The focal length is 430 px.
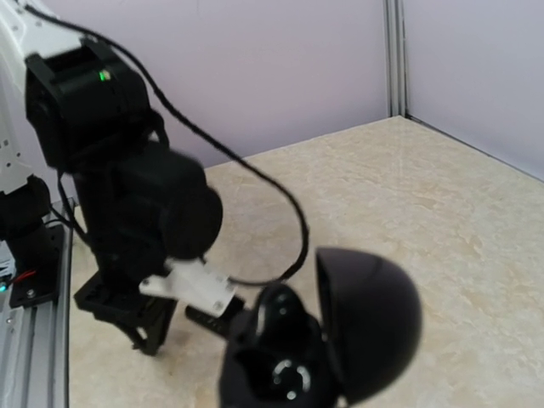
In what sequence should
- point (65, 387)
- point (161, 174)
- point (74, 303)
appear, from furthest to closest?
1. point (74, 303)
2. point (65, 387)
3. point (161, 174)

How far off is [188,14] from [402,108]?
52.8 cm

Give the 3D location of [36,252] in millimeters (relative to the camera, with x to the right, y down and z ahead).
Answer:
(-330, 68, 573)

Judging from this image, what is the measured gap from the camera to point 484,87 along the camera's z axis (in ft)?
2.367

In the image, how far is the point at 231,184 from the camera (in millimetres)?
748

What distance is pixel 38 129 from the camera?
285 mm

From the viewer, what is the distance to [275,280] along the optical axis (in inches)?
19.85

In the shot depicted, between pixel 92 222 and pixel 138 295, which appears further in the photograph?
pixel 138 295

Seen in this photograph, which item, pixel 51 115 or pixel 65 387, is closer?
pixel 51 115

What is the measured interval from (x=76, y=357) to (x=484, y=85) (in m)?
0.766

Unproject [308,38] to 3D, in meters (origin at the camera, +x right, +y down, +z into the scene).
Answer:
(0.084, -0.335, 0.843)

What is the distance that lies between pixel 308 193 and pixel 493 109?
1.229ft

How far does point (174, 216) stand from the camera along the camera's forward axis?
27.2 centimetres

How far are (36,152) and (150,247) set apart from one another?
54.6 cm

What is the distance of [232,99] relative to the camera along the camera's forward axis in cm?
84.2

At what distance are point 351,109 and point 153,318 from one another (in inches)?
28.78

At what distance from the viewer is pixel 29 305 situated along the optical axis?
20.46 inches

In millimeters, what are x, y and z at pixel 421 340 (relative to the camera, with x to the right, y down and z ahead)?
(149, 132, 398)

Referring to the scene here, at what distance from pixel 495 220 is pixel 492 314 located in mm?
184

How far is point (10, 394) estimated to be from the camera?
39.4cm

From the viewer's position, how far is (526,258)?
0.471 meters

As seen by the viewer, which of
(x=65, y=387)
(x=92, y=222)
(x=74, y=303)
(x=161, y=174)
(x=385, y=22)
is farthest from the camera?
(x=385, y=22)

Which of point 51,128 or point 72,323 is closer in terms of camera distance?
point 51,128
